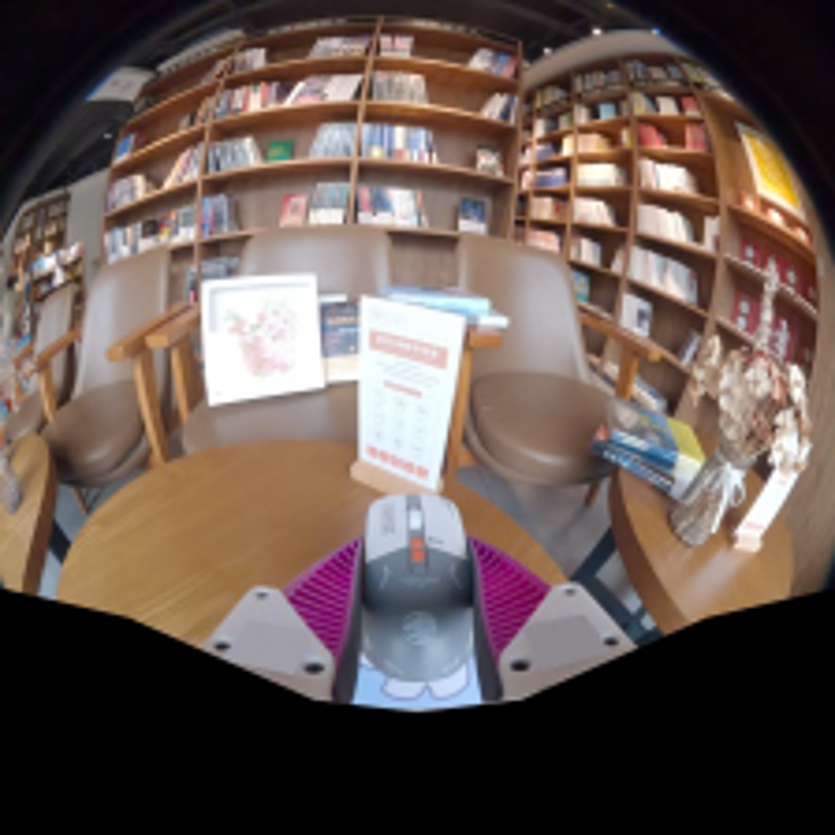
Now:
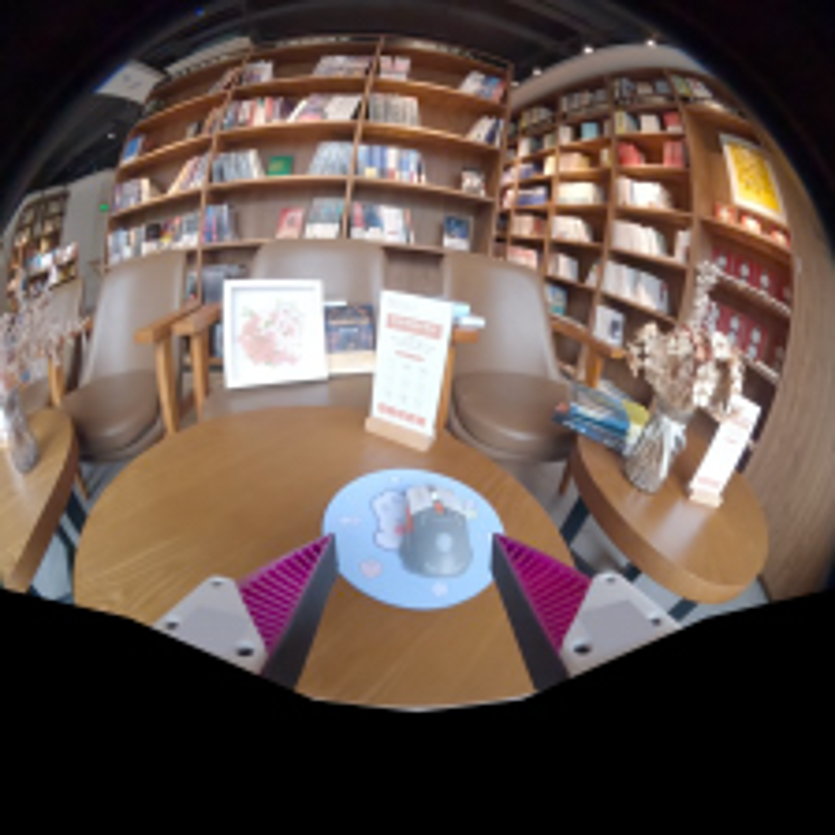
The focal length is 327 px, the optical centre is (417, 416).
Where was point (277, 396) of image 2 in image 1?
[265, 414]
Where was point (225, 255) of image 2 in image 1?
[225, 247]
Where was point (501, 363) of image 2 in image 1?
[525, 362]
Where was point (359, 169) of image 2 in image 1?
[364, 150]
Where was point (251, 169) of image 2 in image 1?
[248, 156]
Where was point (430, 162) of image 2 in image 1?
[441, 140]
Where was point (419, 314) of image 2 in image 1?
[414, 332]
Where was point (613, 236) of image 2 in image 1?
[638, 221]
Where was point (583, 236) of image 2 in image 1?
[606, 220]
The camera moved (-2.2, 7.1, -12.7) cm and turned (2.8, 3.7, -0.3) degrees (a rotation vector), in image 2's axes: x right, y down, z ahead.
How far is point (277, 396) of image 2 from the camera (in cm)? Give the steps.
Match in image 1: (265, 414)
Lens distortion: too large to triangulate
Depth ≈ 74.0 cm
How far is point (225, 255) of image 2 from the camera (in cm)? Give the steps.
Match in image 1: (225, 247)
Lens distortion: too large to triangulate
Depth ≈ 162.2 cm
